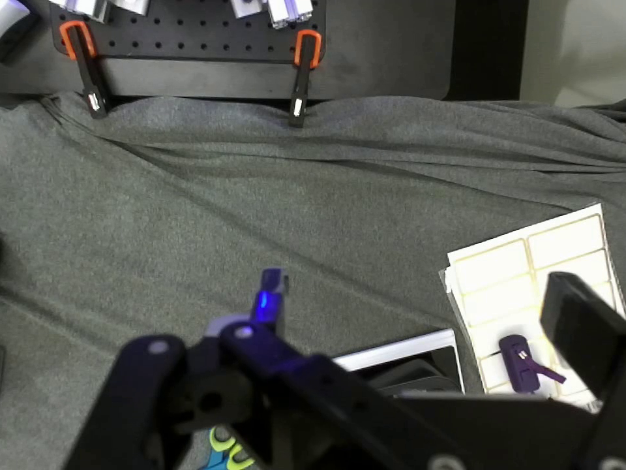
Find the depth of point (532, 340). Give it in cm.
~68.8 centimeters.

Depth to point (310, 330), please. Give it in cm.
~65.5 centimeters.

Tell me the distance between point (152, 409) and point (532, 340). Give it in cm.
~70.5 centimeters.

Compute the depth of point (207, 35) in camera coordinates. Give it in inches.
~21.9 inches.

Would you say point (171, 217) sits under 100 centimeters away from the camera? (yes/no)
Yes.

